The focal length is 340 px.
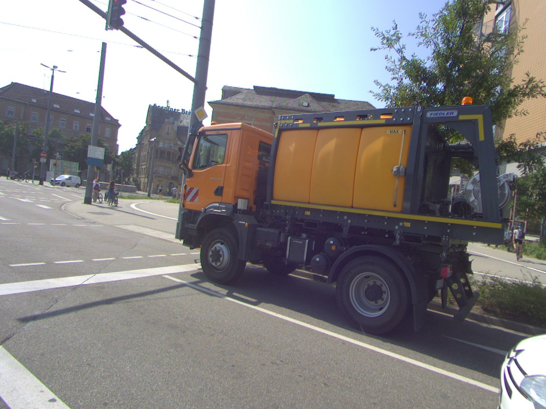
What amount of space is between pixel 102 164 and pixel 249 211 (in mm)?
20514

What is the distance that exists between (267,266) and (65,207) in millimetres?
16462

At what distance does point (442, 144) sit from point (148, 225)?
12.8 meters

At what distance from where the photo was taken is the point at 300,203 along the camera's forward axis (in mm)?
5368

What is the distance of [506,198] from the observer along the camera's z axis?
4250mm

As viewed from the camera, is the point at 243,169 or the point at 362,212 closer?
the point at 362,212

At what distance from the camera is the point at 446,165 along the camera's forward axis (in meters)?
6.12

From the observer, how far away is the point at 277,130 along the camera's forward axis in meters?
5.80

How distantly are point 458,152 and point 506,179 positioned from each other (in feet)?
6.03

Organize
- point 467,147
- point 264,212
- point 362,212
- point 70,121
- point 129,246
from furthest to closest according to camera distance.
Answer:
point 70,121, point 129,246, point 264,212, point 467,147, point 362,212

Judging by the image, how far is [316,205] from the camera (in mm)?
5182

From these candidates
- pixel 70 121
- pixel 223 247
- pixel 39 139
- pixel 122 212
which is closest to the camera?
pixel 223 247

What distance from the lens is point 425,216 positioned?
4256 millimetres

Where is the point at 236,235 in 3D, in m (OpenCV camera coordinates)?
(-0.67, 0.56, 6.37)

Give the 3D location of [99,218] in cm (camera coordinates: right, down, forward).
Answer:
(-805, 63, 1626)

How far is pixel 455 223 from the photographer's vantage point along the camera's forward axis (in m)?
4.00

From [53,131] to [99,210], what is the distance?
64691 millimetres

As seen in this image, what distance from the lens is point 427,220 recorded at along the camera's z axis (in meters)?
4.18

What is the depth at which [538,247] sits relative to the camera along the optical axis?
19234 mm

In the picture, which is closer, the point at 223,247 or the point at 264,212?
the point at 223,247

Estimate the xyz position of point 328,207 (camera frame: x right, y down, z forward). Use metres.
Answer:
(0.84, 0.04, 5.06)

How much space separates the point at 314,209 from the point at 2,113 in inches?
3595

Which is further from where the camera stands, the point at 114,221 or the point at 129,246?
the point at 114,221
